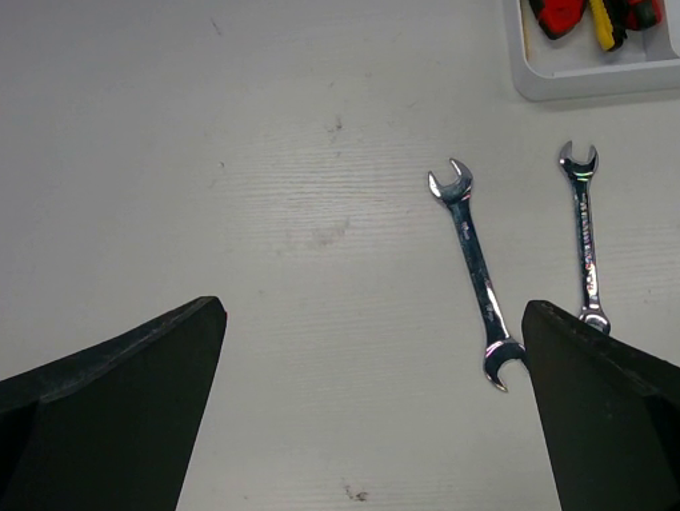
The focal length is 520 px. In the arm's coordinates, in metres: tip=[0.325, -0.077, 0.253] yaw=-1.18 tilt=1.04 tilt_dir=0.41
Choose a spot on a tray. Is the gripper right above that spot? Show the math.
Tray: pixel (663, 56)
Spot straight below the gripper: (393, 325)
Offset right in the image ≈ 0.194 m
Offset up in the image ≈ 0.189 m
Image right, in the arm's axes = (cos(yaw), sin(yaw)) = (cos(-1.18), sin(-1.18)) = (0.381, -0.925)
Image up, in the arm's axes = (-sin(yaw), cos(yaw)) = (0.925, 0.381)
Move = offset right × image right + offset up × image up = 0.194 × (0.381, -0.925) + 0.189 × (0.925, 0.381) = (0.249, -0.107) m
Target = tip + move = (0.325, -0.077) + (0.249, -0.107) = (0.574, -0.184) m
Length of the move = √(0.249² + (-0.107)²) = 0.271 m
Lined up (within 0.02 m)? 0.271 ≥ 0.02, so no
